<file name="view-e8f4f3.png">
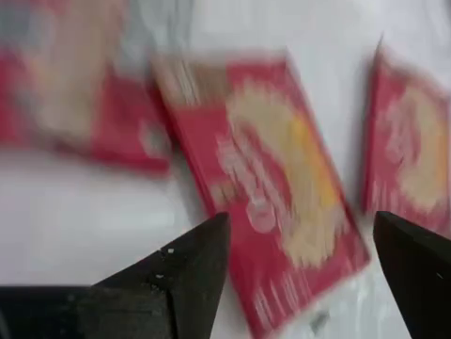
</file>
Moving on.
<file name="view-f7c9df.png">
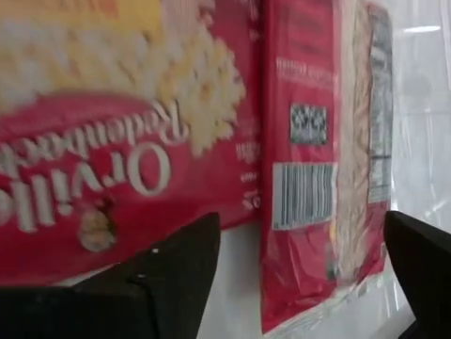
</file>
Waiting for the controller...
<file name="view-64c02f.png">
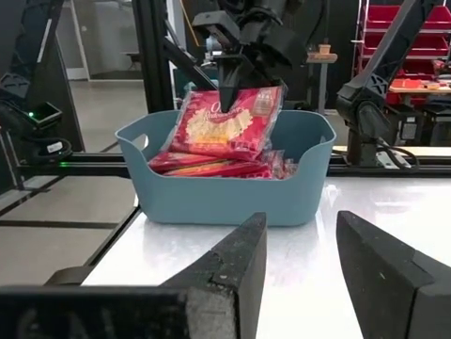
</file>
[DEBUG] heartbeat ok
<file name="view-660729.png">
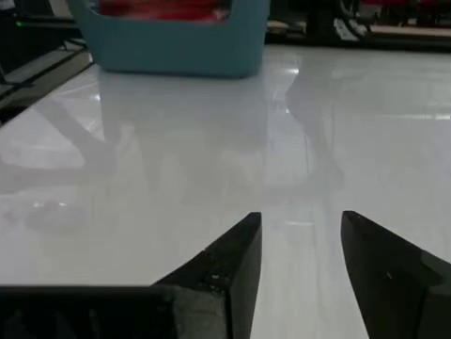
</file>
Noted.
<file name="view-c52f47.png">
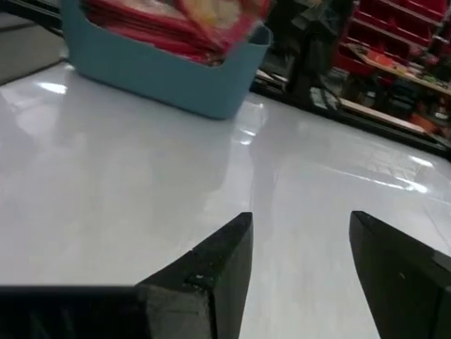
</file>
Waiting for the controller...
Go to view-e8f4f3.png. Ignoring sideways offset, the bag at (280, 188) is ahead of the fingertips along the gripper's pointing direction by 4.9cm.
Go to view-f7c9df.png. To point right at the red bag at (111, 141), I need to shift 5.7cm to the left and 3.3cm up.
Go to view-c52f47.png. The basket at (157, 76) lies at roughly 38.2cm from the camera.
